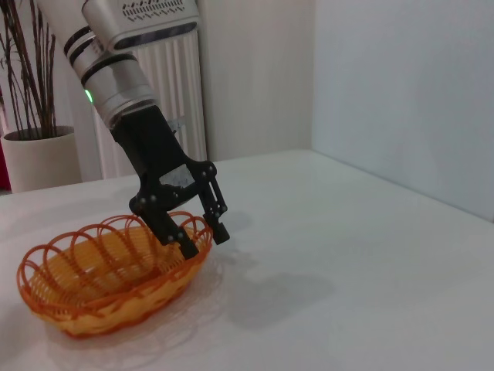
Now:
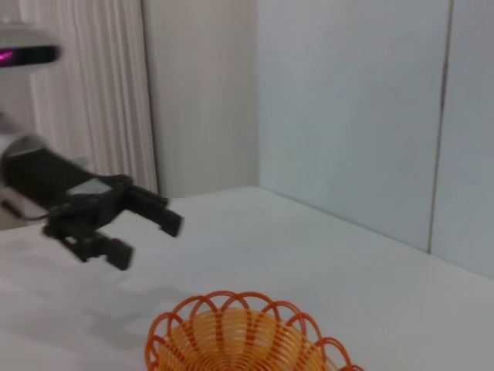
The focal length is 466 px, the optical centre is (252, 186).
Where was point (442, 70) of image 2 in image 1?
out of view
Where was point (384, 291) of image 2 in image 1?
[449, 259]
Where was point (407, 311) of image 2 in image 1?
[474, 280]
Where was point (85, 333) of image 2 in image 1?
hidden
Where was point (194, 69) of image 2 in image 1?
[247, 27]
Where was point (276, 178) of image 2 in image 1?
[332, 141]
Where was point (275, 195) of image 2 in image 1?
[330, 158]
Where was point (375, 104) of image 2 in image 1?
[446, 62]
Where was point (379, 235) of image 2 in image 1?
[442, 202]
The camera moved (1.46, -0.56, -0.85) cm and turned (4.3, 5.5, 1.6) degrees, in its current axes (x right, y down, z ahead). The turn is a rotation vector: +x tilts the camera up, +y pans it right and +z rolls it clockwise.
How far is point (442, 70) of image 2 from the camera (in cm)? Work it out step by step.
In image 1: out of view, so can't triangulate
Estimated depth ~ 49.7 cm
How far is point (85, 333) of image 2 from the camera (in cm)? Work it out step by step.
In image 1: hidden, so can't triangulate
Estimated depth ~ 41.7 cm
